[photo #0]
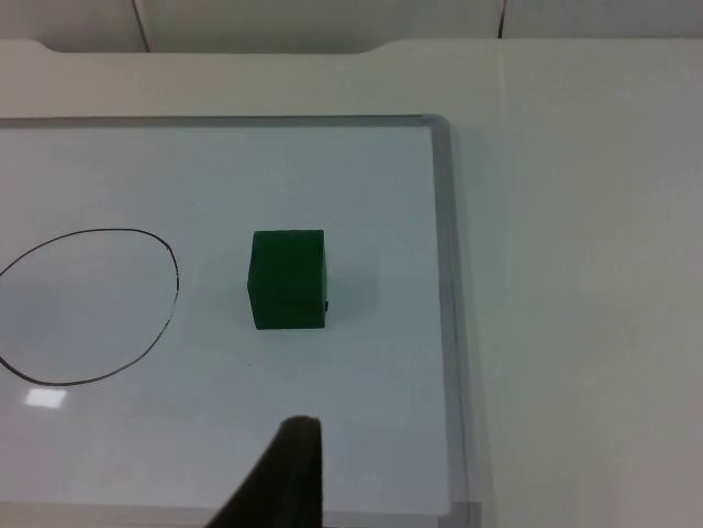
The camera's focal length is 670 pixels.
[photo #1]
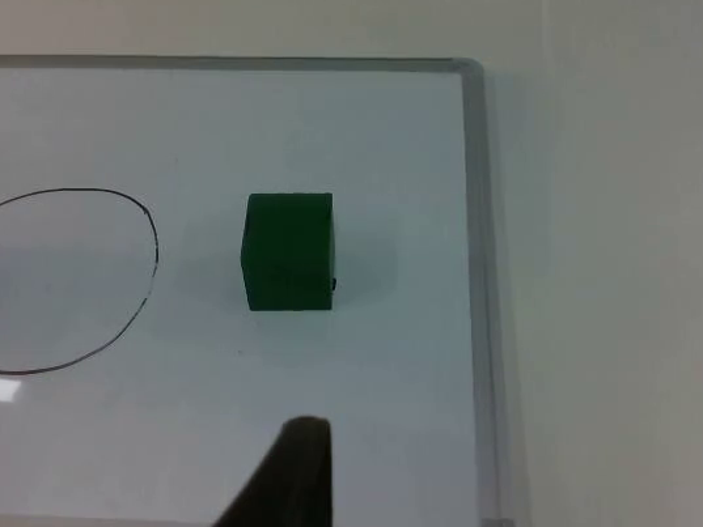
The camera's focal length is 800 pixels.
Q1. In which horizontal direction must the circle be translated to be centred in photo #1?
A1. Right

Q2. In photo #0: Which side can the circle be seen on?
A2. Left

